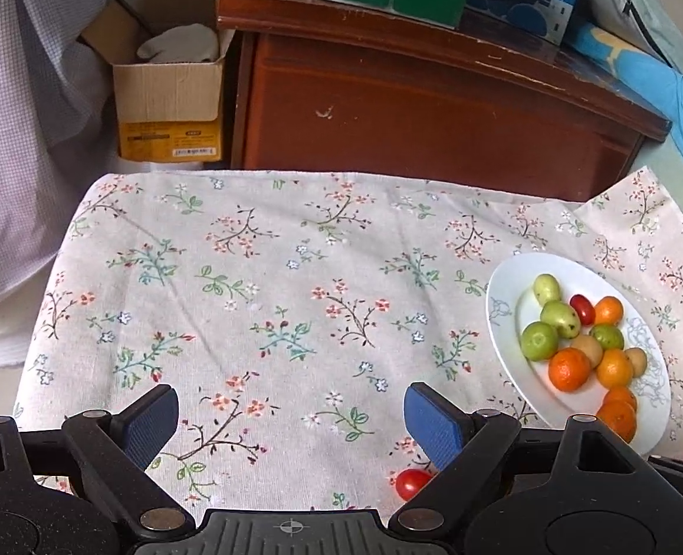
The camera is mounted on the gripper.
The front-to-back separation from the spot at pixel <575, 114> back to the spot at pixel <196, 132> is 9.7 cm.
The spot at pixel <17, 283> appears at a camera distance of 43.8 cm.
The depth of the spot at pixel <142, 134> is 46.7 cm.
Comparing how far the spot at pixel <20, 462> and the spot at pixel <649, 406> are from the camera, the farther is the spot at pixel <649, 406>.
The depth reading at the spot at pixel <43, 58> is 32.6 cm.
